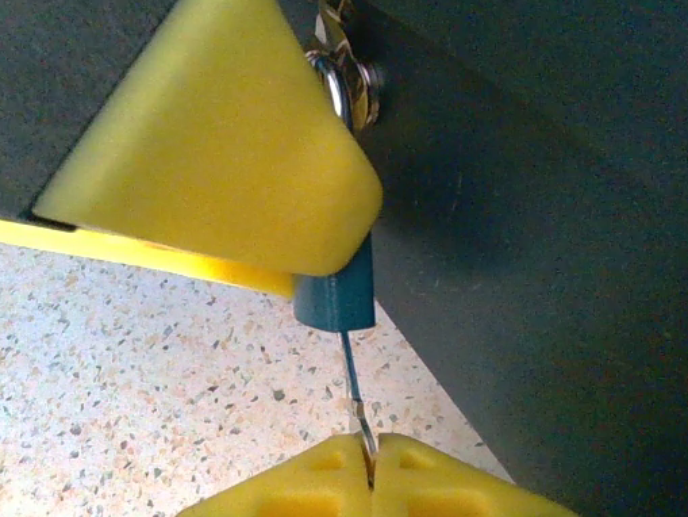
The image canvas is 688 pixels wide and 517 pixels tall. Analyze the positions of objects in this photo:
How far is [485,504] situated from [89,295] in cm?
18.1

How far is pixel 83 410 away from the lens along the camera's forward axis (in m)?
0.18

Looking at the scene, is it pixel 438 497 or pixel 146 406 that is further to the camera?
pixel 146 406

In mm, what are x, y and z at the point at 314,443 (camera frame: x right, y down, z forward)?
(-8, 51, 146)

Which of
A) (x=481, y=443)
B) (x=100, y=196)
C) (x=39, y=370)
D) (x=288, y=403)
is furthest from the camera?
(x=39, y=370)

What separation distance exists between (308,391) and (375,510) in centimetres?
9.1

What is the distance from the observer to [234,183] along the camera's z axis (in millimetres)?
64

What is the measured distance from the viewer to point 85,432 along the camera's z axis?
17.1 cm

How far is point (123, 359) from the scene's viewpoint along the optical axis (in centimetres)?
18.3

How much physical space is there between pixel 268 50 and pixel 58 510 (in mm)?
158

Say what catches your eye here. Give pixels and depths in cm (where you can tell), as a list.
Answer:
- padlock (335, 298): 8.6 cm
- silvery shackle (345, 84)
- thin dark key (354, 391)

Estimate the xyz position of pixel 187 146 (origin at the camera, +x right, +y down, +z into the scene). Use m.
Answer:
(-0.017, -0.012, 0.059)

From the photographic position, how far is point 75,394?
180 mm

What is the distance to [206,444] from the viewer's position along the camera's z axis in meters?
0.15

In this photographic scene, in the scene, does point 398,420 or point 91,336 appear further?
point 91,336

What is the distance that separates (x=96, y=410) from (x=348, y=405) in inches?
3.40

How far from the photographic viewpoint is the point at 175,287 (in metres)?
0.19

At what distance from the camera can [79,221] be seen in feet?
0.18
